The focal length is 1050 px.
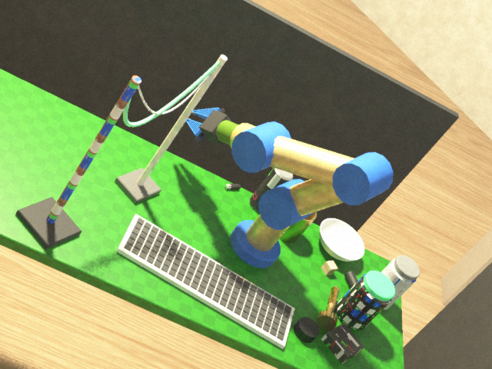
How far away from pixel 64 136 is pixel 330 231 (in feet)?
2.427

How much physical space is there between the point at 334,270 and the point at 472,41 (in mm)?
2933

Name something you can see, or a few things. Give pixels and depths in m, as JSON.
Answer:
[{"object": "jar", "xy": [365, 300], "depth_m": 2.483}, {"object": "keyboard", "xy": [207, 280], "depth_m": 2.376}]

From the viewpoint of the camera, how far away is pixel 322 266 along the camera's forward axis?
2.642m

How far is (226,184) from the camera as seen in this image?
2.659m

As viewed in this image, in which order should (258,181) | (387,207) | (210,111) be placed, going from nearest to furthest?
(210,111), (258,181), (387,207)

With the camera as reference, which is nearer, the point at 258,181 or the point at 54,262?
the point at 54,262

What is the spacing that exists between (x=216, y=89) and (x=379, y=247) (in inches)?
59.45

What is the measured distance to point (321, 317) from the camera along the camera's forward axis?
2.471 m

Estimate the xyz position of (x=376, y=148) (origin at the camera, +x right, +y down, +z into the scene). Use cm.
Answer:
(37.4, -10.3, 302.9)

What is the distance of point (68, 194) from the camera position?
219.5cm

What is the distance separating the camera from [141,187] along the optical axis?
2.479m

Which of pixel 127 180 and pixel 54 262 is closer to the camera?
pixel 54 262

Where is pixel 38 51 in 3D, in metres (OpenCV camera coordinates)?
(-0.573, -0.367, 2.918)

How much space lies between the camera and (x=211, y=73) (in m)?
2.260

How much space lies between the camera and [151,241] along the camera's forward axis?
2369mm

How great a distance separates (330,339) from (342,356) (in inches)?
1.88

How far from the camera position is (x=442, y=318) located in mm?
2909
